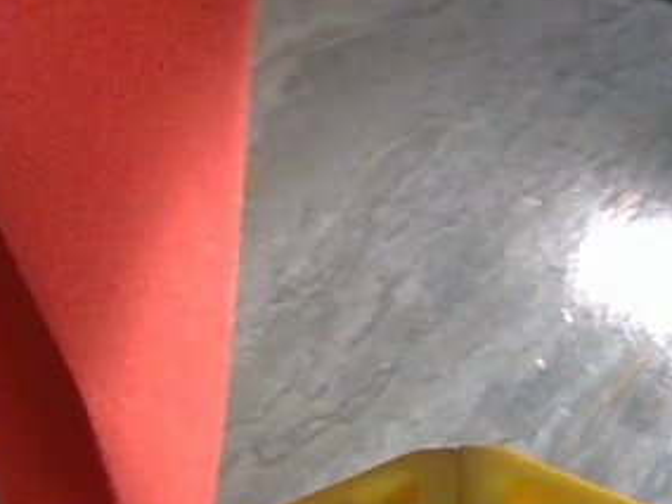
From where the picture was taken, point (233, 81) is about 4.0 inches away.
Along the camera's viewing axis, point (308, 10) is 4.3 inches out.
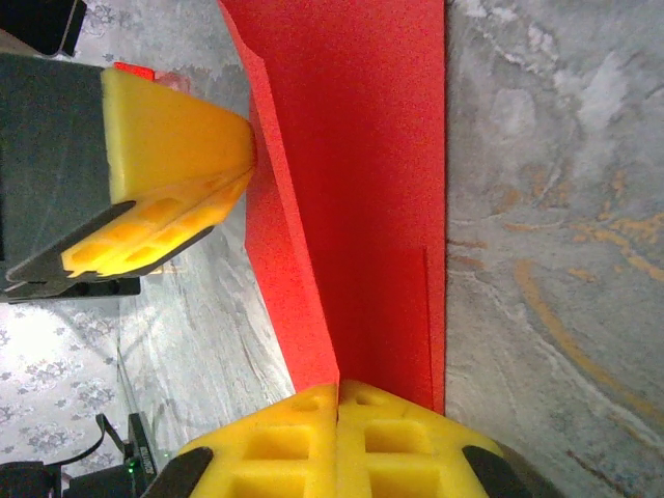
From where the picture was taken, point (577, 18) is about 2.3 inches away.
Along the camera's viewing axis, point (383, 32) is 3.4 inches out.
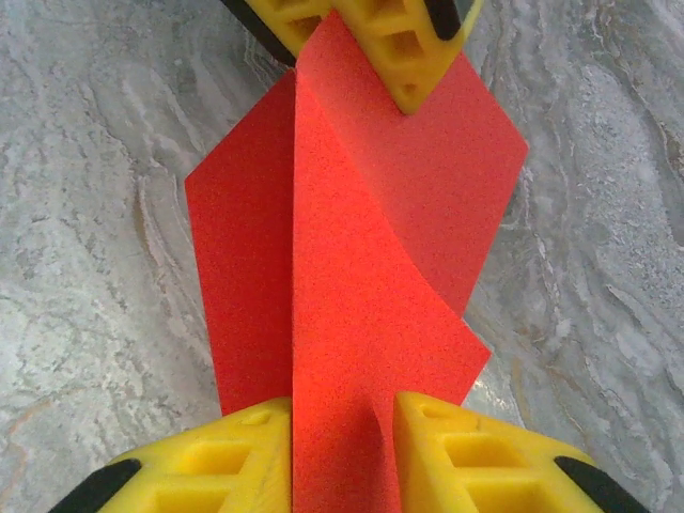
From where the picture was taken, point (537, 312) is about 6.1 inches away.
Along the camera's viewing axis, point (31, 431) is 3.8 inches out.
